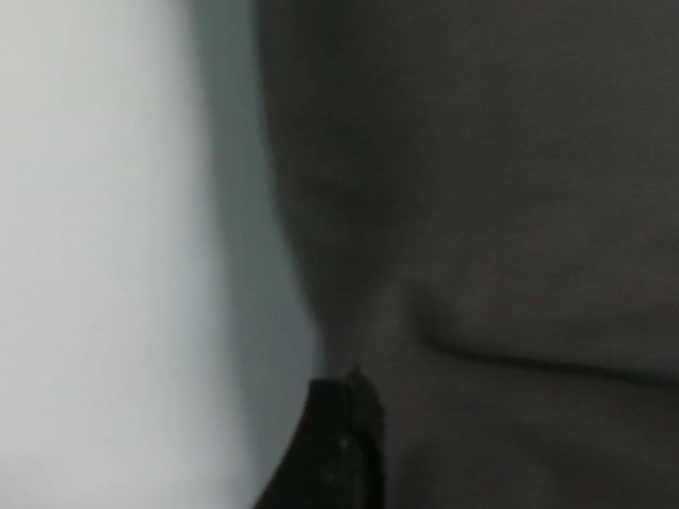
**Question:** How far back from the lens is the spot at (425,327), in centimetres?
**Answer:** 24.7

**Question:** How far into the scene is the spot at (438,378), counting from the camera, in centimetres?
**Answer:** 25.0

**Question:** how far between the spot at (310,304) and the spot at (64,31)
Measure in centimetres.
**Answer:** 8.7

